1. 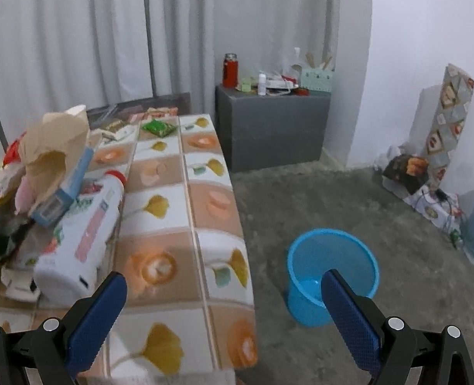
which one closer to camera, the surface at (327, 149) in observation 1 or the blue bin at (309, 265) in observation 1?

The blue bin at (309, 265) in observation 1.

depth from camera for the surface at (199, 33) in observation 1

98.6 cm.

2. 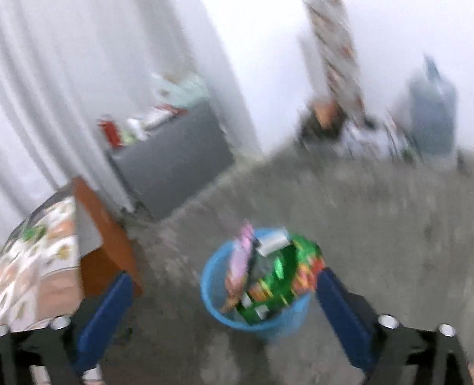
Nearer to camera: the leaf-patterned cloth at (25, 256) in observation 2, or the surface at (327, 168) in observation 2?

The leaf-patterned cloth at (25, 256) in observation 2.

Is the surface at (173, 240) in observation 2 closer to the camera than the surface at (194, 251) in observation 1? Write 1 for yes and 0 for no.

0

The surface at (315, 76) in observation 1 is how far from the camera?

109.0 cm.

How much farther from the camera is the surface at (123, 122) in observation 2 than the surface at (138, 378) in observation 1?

104.8 cm.

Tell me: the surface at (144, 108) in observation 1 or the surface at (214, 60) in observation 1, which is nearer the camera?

The surface at (144, 108) in observation 1.

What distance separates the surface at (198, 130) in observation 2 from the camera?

115.2 cm.

